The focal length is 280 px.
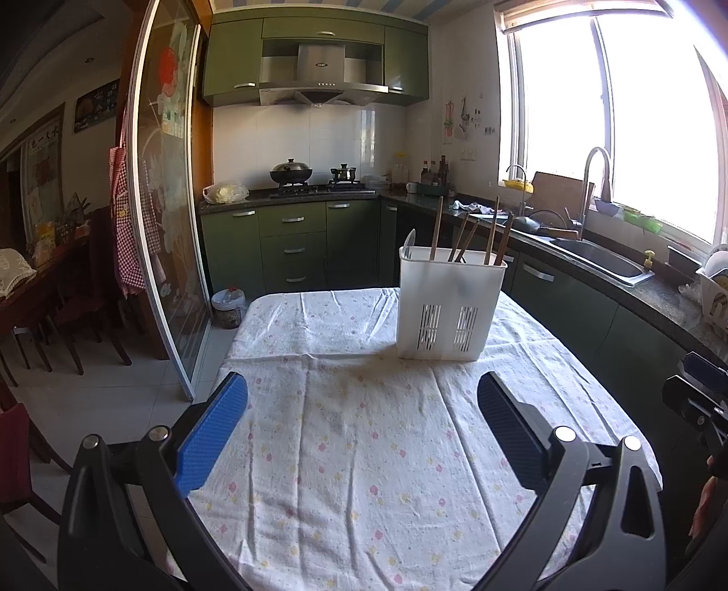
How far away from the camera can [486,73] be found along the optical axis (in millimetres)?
1276

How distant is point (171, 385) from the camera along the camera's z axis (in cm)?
121.9

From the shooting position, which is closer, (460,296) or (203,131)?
(460,296)

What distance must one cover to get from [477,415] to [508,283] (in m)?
0.739

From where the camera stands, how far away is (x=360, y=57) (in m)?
1.788

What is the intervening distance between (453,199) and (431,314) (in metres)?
1.699

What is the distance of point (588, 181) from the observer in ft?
2.688

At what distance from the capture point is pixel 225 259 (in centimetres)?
178.1

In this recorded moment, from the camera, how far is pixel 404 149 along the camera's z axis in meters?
2.363

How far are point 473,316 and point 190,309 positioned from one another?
1.530m

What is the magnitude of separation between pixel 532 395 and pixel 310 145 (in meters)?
2.382

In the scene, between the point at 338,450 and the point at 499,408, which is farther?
the point at 338,450

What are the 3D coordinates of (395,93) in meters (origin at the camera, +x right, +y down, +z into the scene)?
(0.269, -1.622, 1.784)

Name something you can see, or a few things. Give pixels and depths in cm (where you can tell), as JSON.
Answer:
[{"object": "wok", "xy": [291, 175], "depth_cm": 184.0}, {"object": "sliding glass door", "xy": [169, 218]}, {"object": "cloth-covered table", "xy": [355, 455], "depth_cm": 26.5}, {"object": "pale spoon", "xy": [410, 239]}, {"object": "white plastic utensil holder", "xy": [448, 309], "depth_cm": 36.8}, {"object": "sink", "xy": [596, 259]}]

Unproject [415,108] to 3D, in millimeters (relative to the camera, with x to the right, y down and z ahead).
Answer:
(481, -1701, 2072)

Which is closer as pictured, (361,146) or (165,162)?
(165,162)

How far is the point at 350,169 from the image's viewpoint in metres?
2.032

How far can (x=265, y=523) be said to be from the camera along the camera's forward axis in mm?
182
